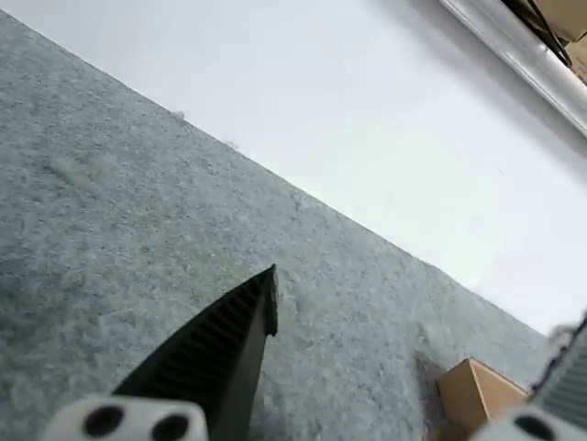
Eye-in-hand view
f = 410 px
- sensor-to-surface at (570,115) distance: 43cm
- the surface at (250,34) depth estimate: 39cm
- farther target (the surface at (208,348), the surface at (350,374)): the surface at (350,374)
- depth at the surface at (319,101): 43cm
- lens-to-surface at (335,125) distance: 44cm
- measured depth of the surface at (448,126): 45cm
